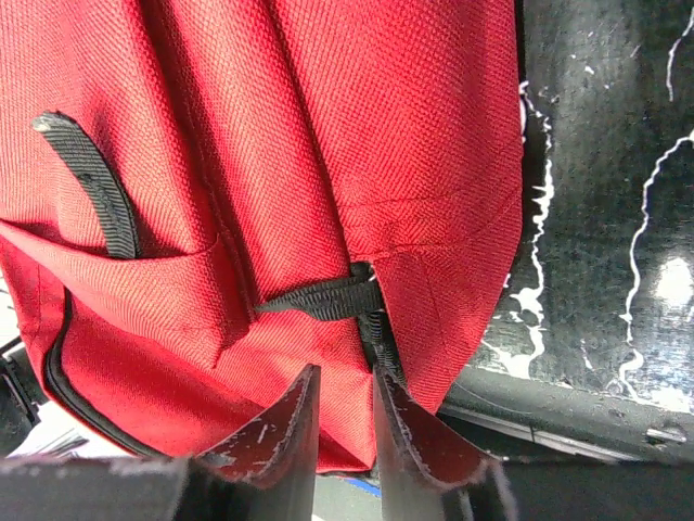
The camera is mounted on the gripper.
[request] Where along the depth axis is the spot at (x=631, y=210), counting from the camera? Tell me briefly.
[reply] 0.119 m or so.
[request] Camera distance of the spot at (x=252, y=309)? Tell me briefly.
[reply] It's roughly 0.141 m from the lens.
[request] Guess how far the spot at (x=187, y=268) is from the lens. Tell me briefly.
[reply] I'd estimate 0.122 m.
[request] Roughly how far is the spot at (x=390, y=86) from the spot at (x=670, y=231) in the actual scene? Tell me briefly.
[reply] My estimate is 0.087 m.
